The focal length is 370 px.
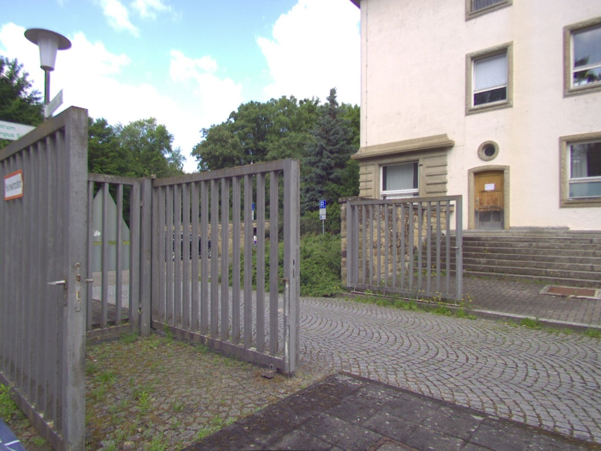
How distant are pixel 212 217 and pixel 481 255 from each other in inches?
377

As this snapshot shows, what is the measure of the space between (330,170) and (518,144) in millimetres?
12443

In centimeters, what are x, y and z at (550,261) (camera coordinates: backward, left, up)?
(-1051, -669, -93)

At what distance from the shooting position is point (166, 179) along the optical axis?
507 cm

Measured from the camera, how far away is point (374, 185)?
660 inches

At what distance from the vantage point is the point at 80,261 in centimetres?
2087

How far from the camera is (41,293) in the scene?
9134 mm

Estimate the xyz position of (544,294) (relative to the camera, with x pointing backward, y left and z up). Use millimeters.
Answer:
(-8738, -5442, -1511)

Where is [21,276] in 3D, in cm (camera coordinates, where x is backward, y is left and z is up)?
(-1307, 1014, -179)

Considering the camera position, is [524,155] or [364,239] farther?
[524,155]

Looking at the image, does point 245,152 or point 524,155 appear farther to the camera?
point 245,152

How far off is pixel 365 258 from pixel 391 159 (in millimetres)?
7729

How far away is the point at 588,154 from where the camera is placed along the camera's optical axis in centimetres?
1285

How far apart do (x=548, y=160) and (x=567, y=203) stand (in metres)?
1.50

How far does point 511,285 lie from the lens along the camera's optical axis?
9.80 m

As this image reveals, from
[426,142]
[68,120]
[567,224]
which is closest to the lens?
[68,120]

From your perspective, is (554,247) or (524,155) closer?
(554,247)

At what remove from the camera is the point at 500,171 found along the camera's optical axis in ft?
45.6

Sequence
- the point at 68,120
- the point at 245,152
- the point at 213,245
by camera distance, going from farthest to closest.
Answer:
the point at 245,152 → the point at 213,245 → the point at 68,120

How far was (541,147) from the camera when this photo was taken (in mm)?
12999

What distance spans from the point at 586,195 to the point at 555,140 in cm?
194

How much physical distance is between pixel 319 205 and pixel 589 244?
15317mm

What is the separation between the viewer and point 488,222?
14088 millimetres
